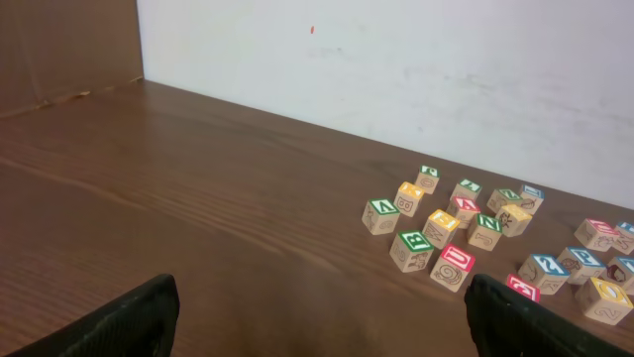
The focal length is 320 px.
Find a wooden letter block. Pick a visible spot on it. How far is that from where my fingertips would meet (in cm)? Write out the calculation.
Where the fingertips would meet: at (316, 293), depth ≈ 9.5 cm
Wooden letter block: at (454, 264), depth ≈ 31.8 cm
Forward = object depth - fingertip depth = 31.8 - 9.5 = 22.3 cm
Right of the fingertips ≈ 13.5 cm
Down from the fingertips ≈ 5.1 cm
Total distance = √(forward² + right² + down²) = √(22.3² + 13.5² + 5.1²) = 26.6 cm
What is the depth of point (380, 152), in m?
0.58
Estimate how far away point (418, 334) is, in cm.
27.8
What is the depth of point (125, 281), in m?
0.27
